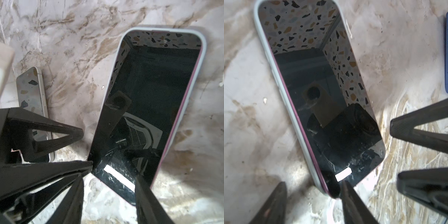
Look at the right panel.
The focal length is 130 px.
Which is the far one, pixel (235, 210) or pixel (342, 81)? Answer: pixel (342, 81)
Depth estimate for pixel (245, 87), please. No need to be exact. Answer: about 8 cm
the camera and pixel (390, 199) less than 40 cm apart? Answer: yes
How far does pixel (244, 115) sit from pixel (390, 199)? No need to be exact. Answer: about 19 cm
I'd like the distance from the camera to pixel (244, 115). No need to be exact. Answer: about 8 cm
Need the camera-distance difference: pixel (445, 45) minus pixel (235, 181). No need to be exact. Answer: about 22 cm
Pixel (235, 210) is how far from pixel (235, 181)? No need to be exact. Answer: about 2 cm
